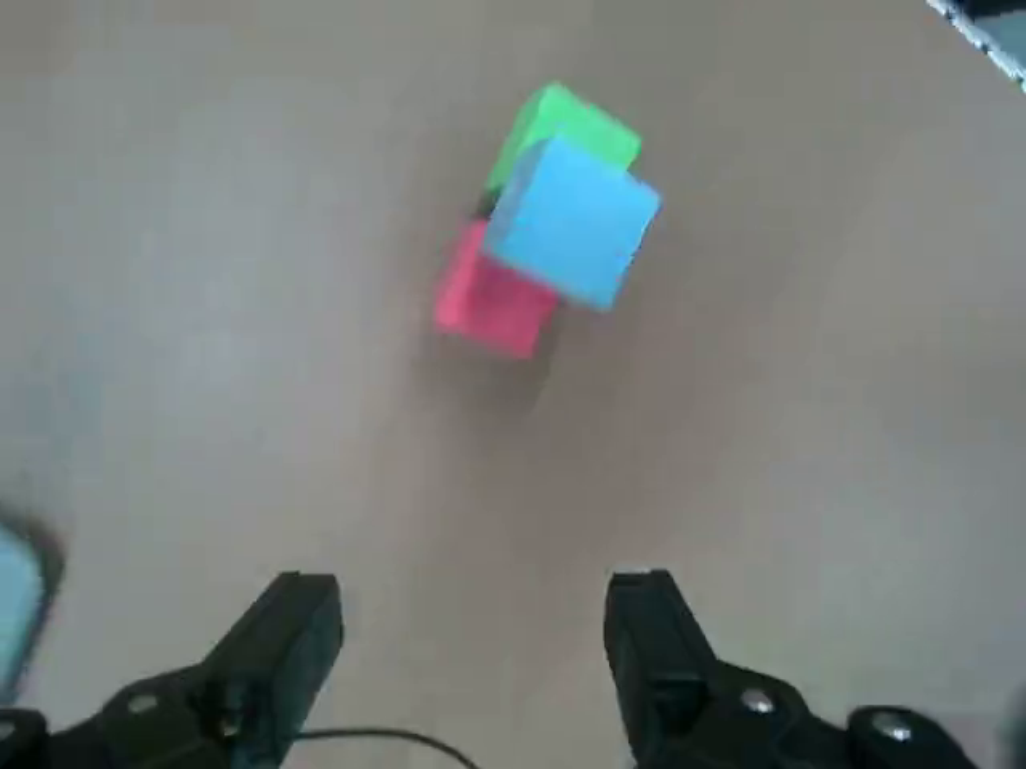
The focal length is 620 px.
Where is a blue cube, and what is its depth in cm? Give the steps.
Pixel: (571, 217)
Edge pixels: (506, 187), (634, 254)
Span in the image = √((634 - 506)² + (254 - 187)²) = 144 px
Physical span ≈ 7.3 cm
Distance from the camera = focal length · physical span / span in the image = 620 · 7.3 / 144 = 31.4 cm
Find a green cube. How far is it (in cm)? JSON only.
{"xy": [553, 112], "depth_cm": 33.4}
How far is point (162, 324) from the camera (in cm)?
36.7
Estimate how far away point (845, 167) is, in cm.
43.9
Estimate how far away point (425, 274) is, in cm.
39.3
